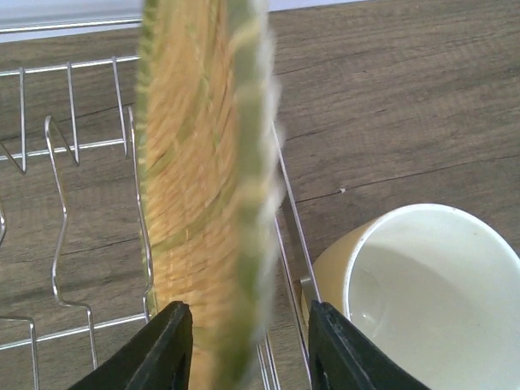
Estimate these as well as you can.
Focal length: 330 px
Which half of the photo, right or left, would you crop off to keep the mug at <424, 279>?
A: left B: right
A
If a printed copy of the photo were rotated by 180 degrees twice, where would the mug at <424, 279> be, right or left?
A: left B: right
B
